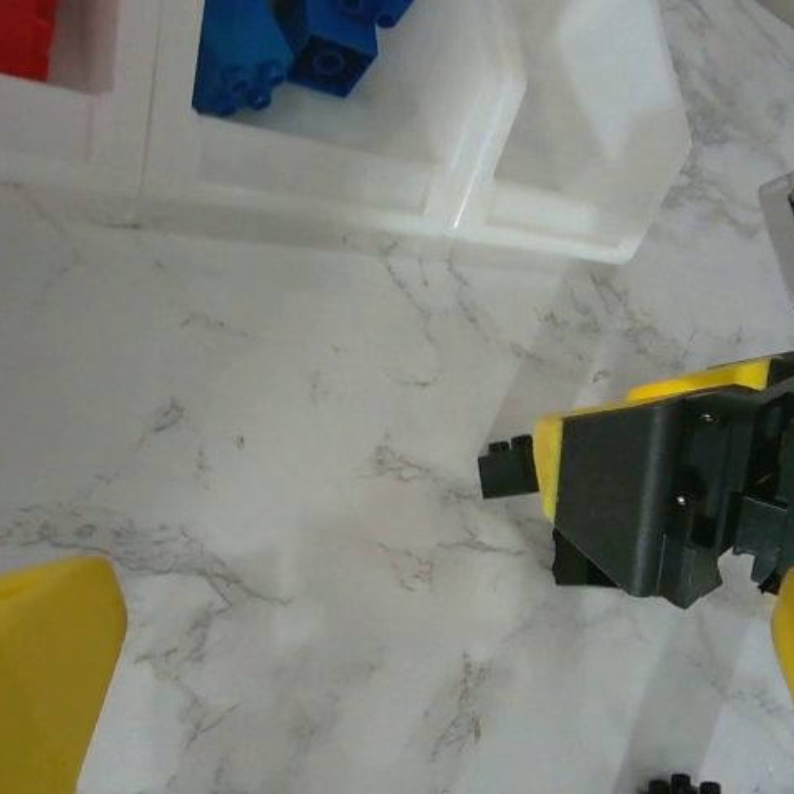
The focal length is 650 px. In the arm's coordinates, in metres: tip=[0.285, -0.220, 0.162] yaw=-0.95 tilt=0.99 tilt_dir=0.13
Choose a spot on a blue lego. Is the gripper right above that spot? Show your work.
Blue lego: at (242, 57)
Spot straight below the gripper: (184, 595)
Gap right in the picture ≈ -0.014 m (measured in the arm's xy plane; from this camera angle, the point appears right of the landing spot)
Gap up in the picture ≈ 0.187 m
Picture right, in the arm's axes = (cos(yaw), sin(yaw)) = (cos(-0.95), sin(-0.95)) = (0.582, -0.813)
Picture up, in the arm's axes = (-sin(yaw), cos(yaw)) = (0.813, 0.582)
Move = gap right × picture right + gap up × picture up = -0.014 × (0.582, -0.813) + 0.187 × (0.813, 0.582) = (0.144, 0.120) m
Target = tip + move = (0.285, -0.220) + (0.144, 0.120) = (0.429, -0.100) m
Length of the move = √(0.144² + 0.120²) = 0.187 m
Lined up (within 0.02 m)? 0.187 ≥ 0.02, so no
